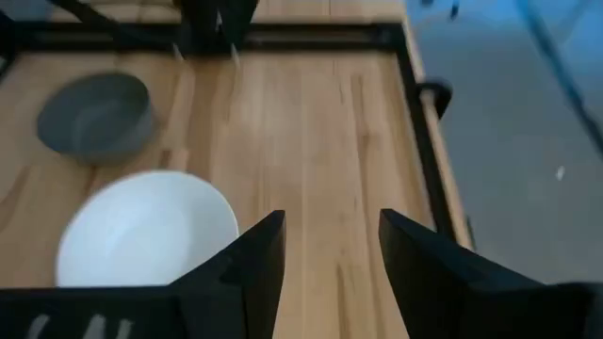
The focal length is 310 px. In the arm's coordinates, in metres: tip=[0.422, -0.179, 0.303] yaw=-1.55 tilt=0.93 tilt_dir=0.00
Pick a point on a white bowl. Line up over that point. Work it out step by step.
White bowl: pixel (154, 225)
Spot straight below the gripper: (307, 322)
Error right in the image ≈ -0.196 m
Error up in the image ≈ 0.104 m
Image right, in the arm's axes = (cos(yaw), sin(yaw)) = (cos(-1.55), sin(-1.55)) = (0.021, -1.000)
Image up, in the arm's axes = (-sin(yaw), cos(yaw)) = (1.000, 0.021)
Move = error right * image right + error up * image up = -0.196 * (0.021, -1.000) + 0.104 * (1.000, 0.021) = (0.100, 0.198) m
Goal = tip + move = (0.422, -0.179) + (0.100, 0.198) = (0.522, 0.019) m
Length of the move = sqrt(0.100^2 + 0.198^2) = 0.222 m
Lined up already (within 0.02 m)? 0.222 >= 0.02, so no
